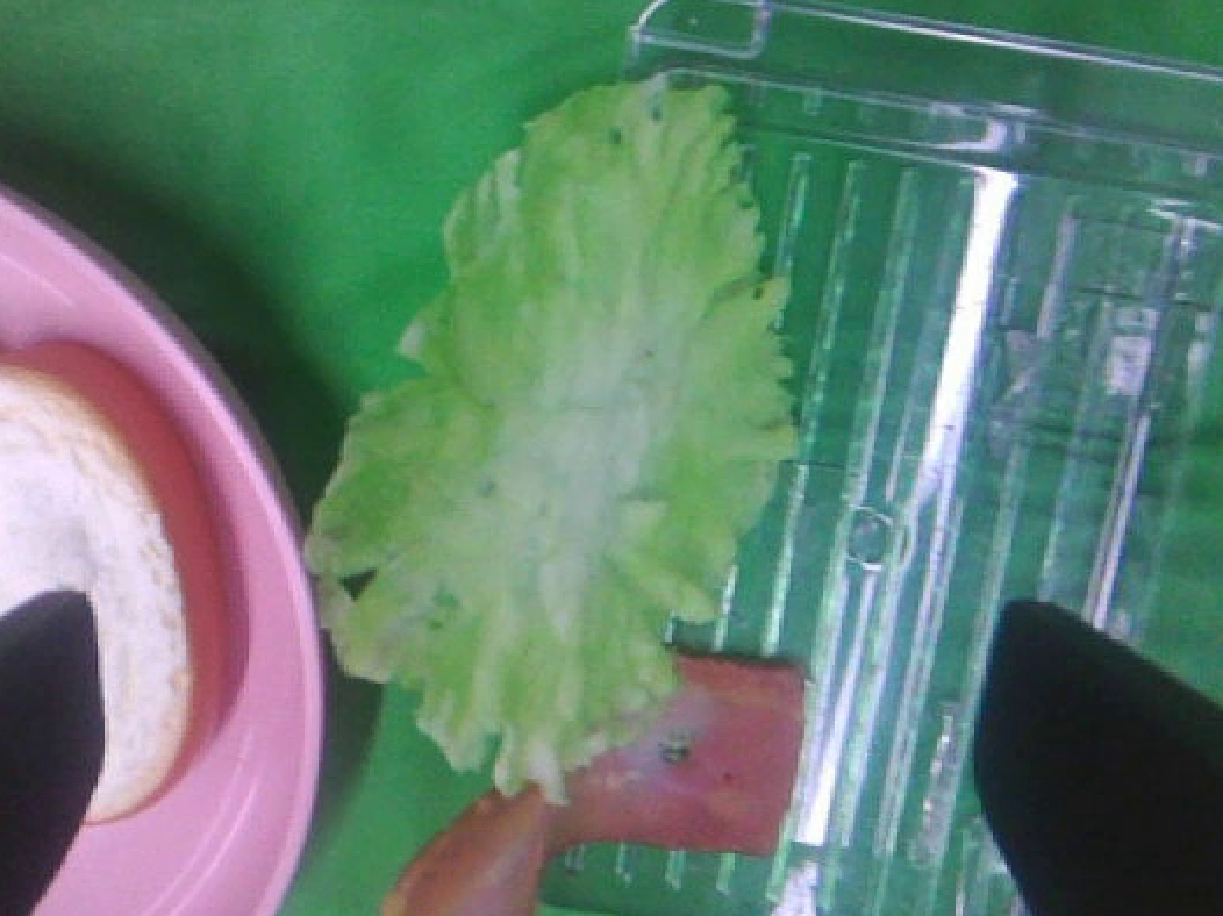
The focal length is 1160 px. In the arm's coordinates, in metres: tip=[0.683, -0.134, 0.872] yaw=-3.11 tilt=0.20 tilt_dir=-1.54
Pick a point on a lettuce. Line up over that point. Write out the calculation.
Lettuce: at (549, 494)
Where the gripper would land: (538, 524)
Error right in the picture: about 0.002 m
Error up in the picture: about 0.004 m
Picture right, in the arm's axes = (cos(yaw), sin(yaw)) = (cos(-3.11), sin(-3.11)) = (-1.000, -0.032)
Picture up, in the arm's axes = (-sin(yaw), cos(yaw)) = (0.032, -1.000)
Move = error right * picture right + error up * picture up = 0.002 * (-1.000, -0.032) + 0.004 * (0.032, -1.000) = (-0.002, -0.004) m
Goal = tip + move = (0.683, -0.134) + (-0.002, -0.004) = (0.681, -0.138) m
Length of the move = sqrt((-0.002)^2 + (-0.004)^2) = 0.004 m
Lined up to begin with (within 0.02 m)? 0.004 < 0.02, so yes
